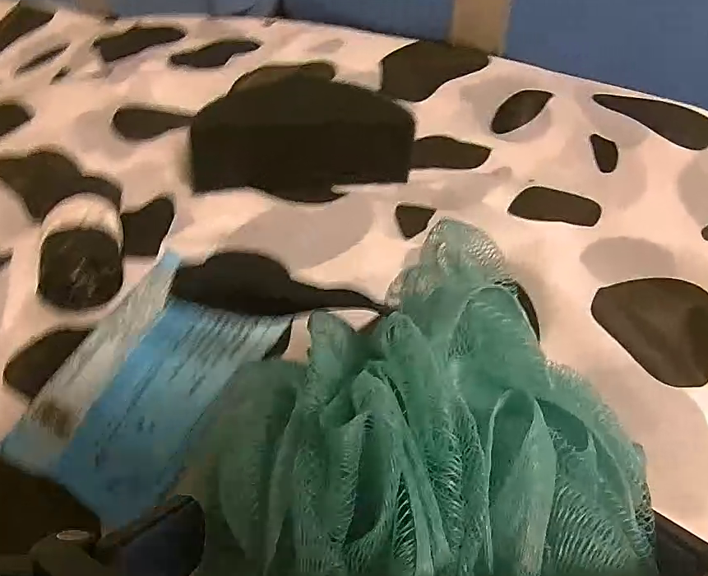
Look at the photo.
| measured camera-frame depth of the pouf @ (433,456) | 8.8 centimetres. |
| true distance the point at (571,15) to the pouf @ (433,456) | 41.8 centimetres. |
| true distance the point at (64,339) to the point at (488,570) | 24.5 centimetres. |
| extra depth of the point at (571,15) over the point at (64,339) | 13.7 centimetres. |
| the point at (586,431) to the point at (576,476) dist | 0.9 centimetres. |
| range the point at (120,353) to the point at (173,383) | 3.1 centimetres. |
